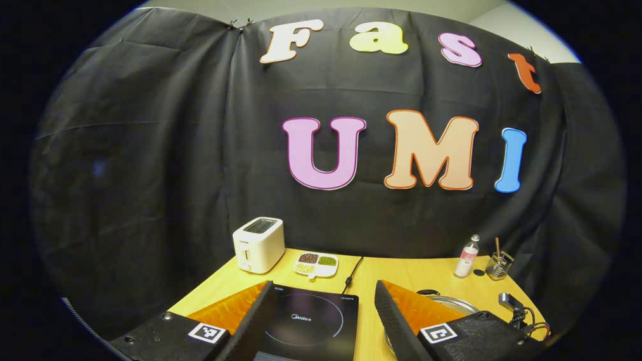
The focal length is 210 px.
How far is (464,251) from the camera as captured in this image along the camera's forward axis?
1.718 ft

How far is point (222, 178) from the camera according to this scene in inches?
31.75

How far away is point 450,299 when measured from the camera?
0.360 meters

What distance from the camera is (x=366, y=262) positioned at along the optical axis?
68.9 centimetres

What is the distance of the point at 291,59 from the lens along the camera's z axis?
685mm

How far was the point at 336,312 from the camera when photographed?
0.381 m

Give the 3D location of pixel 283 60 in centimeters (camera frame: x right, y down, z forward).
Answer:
(-15.6, -56.7, 69.3)

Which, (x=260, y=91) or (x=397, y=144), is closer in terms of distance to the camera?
(x=397, y=144)

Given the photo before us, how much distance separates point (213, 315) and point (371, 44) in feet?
2.923

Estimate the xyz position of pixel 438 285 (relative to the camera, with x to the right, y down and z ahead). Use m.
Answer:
(0.396, 0.393, 0.511)

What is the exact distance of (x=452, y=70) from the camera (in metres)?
0.524

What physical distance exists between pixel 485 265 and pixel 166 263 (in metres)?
1.297

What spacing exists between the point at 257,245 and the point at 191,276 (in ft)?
1.465

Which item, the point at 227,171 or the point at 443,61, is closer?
the point at 443,61

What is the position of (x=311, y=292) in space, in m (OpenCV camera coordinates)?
(-0.027, 0.333, 0.458)

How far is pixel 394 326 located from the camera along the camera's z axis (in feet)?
0.263

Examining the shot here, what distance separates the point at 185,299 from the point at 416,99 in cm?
100.6

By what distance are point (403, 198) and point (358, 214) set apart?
0.174 metres

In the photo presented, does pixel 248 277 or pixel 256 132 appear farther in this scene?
pixel 256 132

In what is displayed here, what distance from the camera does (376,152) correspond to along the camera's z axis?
2.106 ft

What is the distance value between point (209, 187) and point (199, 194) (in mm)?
54
